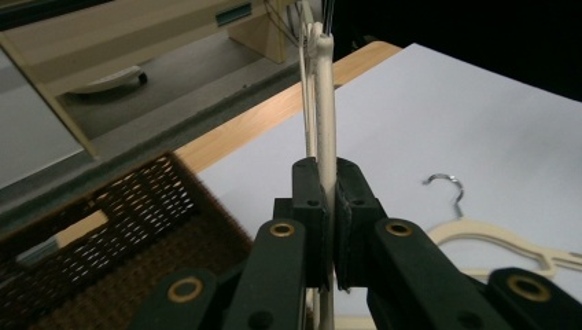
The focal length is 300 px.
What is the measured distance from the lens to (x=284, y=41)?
179.5 cm

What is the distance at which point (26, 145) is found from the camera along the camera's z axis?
116.4 cm

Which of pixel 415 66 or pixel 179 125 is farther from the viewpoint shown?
pixel 179 125

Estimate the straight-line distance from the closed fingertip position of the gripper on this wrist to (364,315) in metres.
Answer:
0.262

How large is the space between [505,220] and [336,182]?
39.8 centimetres

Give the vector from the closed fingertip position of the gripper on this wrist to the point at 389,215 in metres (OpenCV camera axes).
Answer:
(0.121, 0.059, 0.284)

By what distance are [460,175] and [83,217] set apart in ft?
1.583

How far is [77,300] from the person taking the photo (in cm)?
33.6

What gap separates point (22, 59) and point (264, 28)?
1.178 meters

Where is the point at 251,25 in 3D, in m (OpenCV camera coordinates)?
(-0.250, -0.881, 1.875)

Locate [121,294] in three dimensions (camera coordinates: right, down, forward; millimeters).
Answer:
(-194, 148, 337)

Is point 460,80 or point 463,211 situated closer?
point 463,211

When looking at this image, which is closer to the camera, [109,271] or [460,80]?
[109,271]

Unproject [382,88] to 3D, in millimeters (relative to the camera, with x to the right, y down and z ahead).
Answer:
(181, -152, 593)

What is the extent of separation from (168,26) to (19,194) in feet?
3.120

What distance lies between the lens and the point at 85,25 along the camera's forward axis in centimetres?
113.6

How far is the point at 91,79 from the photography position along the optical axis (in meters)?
1.242

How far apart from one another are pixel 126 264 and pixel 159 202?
8.6 cm

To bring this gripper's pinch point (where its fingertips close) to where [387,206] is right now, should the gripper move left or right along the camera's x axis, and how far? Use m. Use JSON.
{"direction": "right", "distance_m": 0.122}

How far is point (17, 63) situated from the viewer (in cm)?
103.3

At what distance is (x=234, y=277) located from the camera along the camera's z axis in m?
0.067

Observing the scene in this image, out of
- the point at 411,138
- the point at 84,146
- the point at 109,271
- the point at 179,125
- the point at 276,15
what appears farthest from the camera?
the point at 276,15

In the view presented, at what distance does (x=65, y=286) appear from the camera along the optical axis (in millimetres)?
332

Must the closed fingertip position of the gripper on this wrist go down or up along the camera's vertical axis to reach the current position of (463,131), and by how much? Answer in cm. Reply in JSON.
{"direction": "up", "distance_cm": 6.4}

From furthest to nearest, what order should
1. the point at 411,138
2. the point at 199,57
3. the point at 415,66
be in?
the point at 199,57
the point at 415,66
the point at 411,138

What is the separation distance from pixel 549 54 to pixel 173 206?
951 millimetres

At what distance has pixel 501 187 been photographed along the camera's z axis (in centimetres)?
41.8
